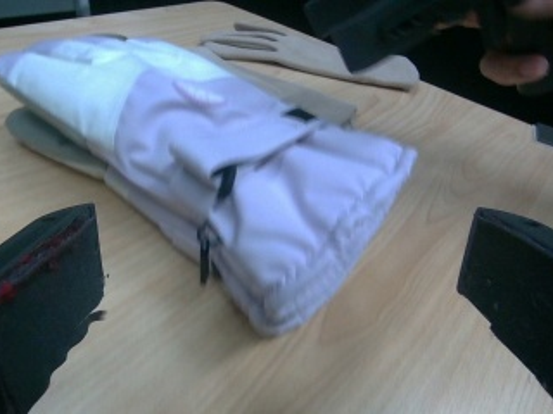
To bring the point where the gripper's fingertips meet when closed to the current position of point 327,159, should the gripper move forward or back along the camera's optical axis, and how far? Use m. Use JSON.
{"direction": "forward", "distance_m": 0.068}

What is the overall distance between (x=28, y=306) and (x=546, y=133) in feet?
1.545

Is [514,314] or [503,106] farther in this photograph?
[503,106]

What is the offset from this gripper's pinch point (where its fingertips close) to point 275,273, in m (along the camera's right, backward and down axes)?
(-0.001, -0.036, 0.019)

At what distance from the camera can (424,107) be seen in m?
0.407

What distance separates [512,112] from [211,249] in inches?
16.46

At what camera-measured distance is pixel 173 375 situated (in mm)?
156

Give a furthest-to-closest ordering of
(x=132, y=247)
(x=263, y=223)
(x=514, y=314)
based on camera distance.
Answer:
(x=132, y=247) → (x=263, y=223) → (x=514, y=314)

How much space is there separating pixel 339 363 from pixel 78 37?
17.17 inches

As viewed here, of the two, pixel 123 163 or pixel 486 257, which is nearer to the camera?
pixel 486 257

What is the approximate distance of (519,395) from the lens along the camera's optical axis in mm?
182

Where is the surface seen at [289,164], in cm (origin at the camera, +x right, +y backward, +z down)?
(0.6, -18.1, -2.0)

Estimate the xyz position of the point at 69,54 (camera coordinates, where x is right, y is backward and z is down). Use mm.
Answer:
(-132, -227, -97)

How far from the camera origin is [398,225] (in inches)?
10.14

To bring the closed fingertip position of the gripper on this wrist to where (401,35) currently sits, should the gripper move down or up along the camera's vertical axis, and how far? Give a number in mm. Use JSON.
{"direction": "up", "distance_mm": 89}

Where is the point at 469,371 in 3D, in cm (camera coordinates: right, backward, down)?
(9.1, -18.6, 7.9)

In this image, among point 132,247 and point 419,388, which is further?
point 132,247

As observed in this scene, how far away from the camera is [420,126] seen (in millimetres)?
372

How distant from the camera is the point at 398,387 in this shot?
17.3cm

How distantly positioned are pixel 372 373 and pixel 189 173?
0.127 meters

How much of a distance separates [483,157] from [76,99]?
32.8cm

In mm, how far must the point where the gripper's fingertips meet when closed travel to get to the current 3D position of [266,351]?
84

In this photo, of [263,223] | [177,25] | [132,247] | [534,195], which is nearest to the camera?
[263,223]

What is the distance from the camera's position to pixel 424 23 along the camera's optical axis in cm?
17.8

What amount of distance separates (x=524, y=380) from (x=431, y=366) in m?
0.046

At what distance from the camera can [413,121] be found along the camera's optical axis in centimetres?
37.8

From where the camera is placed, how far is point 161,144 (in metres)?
0.201
